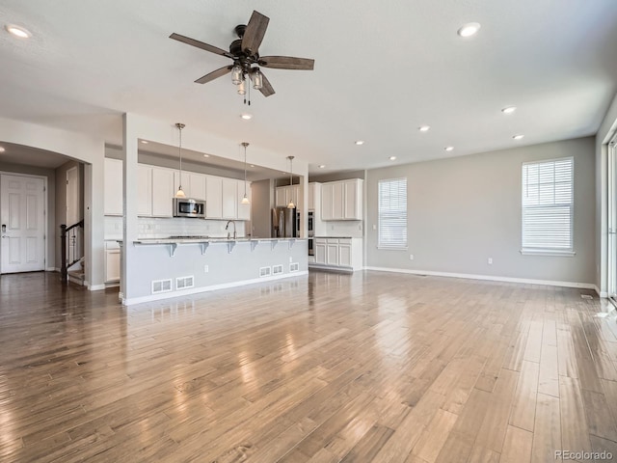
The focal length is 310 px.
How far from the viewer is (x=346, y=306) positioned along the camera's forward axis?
14.3 feet

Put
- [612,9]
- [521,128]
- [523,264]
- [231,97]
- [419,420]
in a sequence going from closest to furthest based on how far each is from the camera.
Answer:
[419,420] < [612,9] < [231,97] < [521,128] < [523,264]

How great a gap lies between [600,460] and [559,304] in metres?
3.76

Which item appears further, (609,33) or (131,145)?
(131,145)

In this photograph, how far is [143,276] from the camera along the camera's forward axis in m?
4.61

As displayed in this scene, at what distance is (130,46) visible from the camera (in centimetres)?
280

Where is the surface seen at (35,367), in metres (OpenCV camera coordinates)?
(-2.16, 1.07, 2.42)

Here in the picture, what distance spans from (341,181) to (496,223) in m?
3.94

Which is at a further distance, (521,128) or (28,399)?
(521,128)

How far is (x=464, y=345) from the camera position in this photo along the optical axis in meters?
2.89

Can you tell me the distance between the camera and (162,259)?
487 cm

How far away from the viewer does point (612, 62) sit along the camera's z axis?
3.05 m

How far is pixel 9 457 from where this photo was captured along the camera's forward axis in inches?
57.1

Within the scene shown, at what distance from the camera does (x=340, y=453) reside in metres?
1.48

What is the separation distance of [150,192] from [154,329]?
3754 mm

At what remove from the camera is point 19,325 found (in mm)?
3459

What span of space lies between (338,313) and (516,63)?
11.0 feet

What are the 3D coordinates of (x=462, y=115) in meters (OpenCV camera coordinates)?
(2.25, -1.70, 4.50)

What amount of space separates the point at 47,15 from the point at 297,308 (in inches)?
150

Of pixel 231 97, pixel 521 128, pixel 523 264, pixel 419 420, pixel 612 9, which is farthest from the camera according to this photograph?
pixel 523 264

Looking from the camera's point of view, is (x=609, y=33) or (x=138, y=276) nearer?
(x=609, y=33)

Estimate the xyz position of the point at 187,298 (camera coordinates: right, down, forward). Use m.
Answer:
(-1.91, 1.06, 4.84)

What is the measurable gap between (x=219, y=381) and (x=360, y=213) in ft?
22.6
